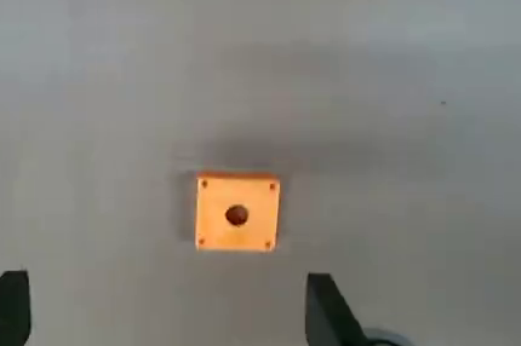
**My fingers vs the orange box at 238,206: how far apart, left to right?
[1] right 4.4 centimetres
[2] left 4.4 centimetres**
[1] right 4.4 centimetres

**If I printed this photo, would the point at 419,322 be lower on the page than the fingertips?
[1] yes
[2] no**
[1] yes

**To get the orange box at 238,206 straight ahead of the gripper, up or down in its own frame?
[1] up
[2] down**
[2] down

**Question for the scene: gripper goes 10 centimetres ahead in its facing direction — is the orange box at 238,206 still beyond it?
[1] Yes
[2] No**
[1] Yes

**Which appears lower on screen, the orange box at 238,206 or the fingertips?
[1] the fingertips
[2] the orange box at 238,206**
[1] the fingertips

